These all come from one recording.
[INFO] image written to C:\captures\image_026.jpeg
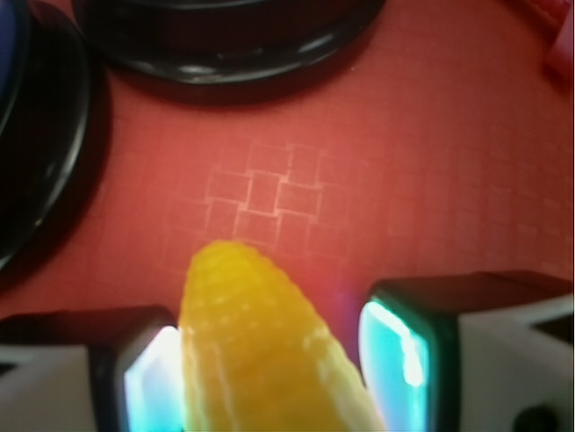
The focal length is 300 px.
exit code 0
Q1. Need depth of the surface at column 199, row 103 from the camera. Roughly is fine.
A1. The camera is 76 millimeters from the surface at column 199, row 103.

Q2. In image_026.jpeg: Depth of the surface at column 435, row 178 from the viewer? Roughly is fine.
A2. It's 74 millimeters away.

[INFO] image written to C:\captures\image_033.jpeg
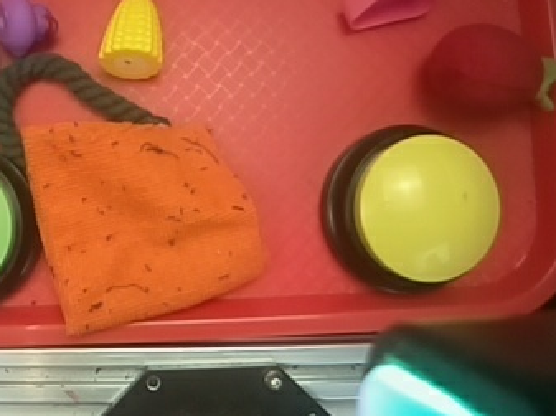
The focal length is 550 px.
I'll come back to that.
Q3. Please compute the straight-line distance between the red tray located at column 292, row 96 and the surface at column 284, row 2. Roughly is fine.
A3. Close to 53 millimeters.

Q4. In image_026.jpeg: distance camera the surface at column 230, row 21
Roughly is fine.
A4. It's about 60 millimeters away.

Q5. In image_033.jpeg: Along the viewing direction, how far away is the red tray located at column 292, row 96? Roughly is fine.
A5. Looks like 301 millimeters.

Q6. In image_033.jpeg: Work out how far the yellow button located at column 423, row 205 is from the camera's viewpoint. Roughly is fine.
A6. Its depth is about 275 millimeters.

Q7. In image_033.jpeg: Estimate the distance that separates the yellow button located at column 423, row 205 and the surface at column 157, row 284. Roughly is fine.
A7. Just about 132 millimeters.

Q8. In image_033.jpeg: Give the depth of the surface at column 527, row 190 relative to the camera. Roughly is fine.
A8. Roughly 328 millimeters from the viewpoint.

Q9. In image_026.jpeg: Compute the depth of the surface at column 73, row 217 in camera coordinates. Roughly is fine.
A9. Somewhere near 72 millimeters.

